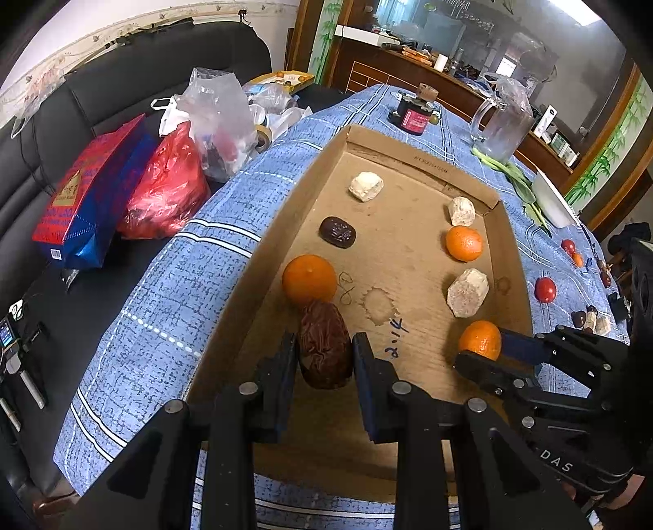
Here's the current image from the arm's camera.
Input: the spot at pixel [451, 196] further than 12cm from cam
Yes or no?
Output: yes
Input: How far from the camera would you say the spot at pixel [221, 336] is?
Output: 10.9cm
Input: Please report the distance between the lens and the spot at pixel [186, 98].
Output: 41.5cm
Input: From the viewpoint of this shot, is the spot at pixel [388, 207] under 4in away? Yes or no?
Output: no
